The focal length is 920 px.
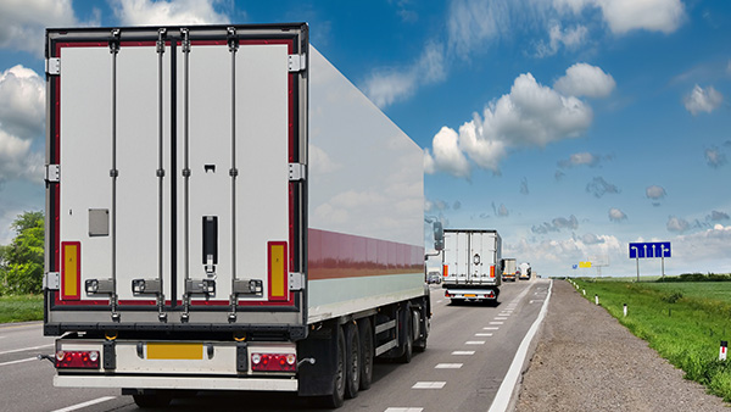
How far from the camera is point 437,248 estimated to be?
18594 mm

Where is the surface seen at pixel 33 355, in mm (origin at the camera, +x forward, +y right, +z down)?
(17703, -6417, 2885)

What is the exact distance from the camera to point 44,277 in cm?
933

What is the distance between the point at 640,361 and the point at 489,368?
9.78ft

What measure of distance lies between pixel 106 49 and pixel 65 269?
233 centimetres

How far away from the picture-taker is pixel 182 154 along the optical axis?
9.27m

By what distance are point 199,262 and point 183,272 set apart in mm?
194

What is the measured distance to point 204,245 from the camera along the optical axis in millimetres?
9109

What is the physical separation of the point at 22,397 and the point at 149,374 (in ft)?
11.2

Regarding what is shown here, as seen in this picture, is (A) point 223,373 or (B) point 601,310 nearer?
(A) point 223,373

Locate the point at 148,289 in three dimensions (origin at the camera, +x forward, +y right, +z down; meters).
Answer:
(9.20, -2.18, 0.84)

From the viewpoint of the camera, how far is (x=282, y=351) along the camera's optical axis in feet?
29.5

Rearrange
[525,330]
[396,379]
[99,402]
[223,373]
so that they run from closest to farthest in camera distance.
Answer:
[223,373]
[99,402]
[396,379]
[525,330]

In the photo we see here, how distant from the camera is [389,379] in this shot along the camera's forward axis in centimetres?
1358

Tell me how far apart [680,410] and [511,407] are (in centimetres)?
194

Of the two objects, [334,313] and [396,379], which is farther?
[396,379]

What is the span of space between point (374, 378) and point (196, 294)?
206 inches

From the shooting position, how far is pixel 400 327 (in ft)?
50.6

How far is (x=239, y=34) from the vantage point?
9.27 metres

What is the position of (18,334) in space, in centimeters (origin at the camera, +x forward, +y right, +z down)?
(2412, -913, 339)

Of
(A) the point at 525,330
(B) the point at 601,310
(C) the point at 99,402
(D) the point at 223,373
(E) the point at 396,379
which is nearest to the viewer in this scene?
(D) the point at 223,373

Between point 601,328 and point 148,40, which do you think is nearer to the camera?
point 148,40

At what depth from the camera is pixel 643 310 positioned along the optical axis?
3853cm
